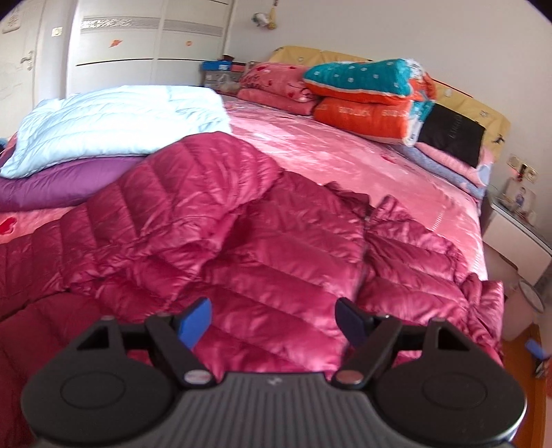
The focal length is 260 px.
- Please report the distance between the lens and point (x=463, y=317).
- 10.1 inches
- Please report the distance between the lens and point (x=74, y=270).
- 7.2 inches
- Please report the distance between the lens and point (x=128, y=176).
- 10.8 inches
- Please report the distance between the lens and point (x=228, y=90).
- 71.7 inches
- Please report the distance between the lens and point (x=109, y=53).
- 49.8 inches
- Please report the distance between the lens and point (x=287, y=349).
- 7.6 inches
